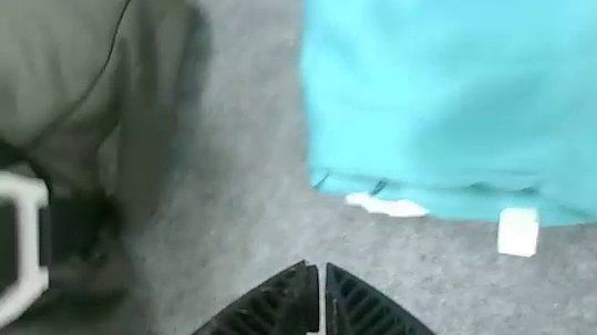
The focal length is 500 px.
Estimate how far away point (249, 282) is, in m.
0.259
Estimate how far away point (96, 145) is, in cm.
24.1
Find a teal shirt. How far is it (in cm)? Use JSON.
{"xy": [479, 84], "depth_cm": 20.5}
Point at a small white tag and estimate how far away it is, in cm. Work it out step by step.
Position in the image: (517, 234)
Edges: (516, 256), (520, 207)
Apparent size = sqrt((520 - 516)**2 + (256 - 207)**2) = 49 px
Physical size ~ 2.0 cm
Depth = focal length * physical size / apparent size = 500 * 2.0 / 49 = 20.4 cm
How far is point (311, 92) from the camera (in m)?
0.211
